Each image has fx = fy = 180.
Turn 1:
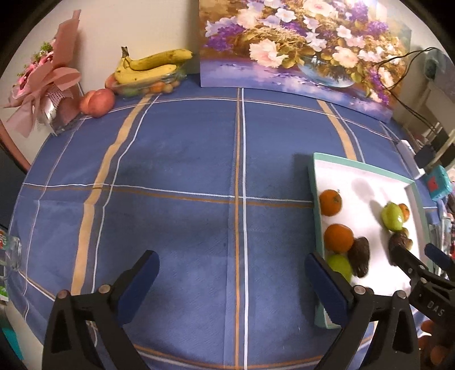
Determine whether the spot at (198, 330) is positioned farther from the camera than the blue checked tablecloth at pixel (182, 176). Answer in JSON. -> {"value": false}
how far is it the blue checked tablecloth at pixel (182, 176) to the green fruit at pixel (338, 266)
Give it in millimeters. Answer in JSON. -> {"value_mm": 226}
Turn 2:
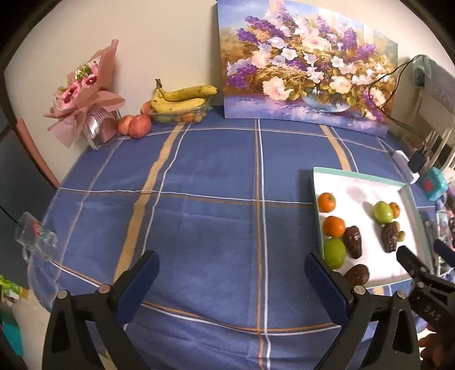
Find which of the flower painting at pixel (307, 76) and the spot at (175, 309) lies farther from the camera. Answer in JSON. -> {"value": "flower painting at pixel (307, 76)"}
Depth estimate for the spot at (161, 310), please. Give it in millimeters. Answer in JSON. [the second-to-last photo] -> {"value_mm": 157}
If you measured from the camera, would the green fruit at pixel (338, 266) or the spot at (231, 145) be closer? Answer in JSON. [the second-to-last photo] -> {"value": "green fruit at pixel (338, 266)"}
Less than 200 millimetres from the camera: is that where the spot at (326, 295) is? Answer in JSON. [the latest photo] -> {"value": true}
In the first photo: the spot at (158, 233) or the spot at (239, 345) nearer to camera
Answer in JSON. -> {"value": "spot at (239, 345)"}
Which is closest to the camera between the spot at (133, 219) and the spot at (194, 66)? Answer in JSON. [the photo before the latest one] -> {"value": "spot at (133, 219)"}
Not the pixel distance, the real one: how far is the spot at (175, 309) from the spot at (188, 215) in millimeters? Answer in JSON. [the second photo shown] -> {"value_mm": 159}
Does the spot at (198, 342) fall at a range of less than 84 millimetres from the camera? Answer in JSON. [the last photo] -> {"value": false}
